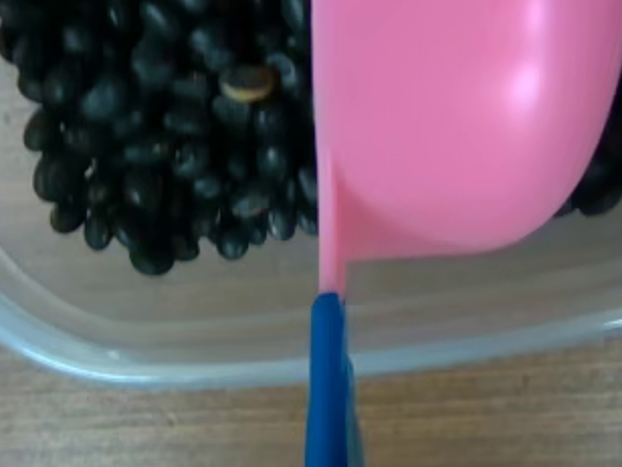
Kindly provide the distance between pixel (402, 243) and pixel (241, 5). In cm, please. 6 cm
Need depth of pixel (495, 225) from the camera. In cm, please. 10 cm
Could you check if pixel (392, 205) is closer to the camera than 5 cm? no
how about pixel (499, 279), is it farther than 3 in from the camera yes
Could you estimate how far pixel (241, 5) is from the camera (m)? 0.13 m
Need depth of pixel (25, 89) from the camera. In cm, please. 13 cm
